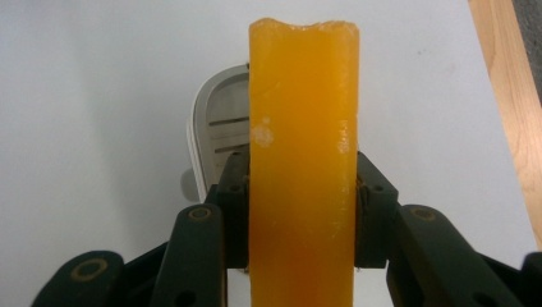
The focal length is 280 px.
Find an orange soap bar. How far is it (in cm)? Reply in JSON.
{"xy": [303, 56], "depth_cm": 7.4}
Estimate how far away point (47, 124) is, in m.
0.20
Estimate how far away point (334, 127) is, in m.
0.07
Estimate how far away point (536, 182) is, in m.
0.25
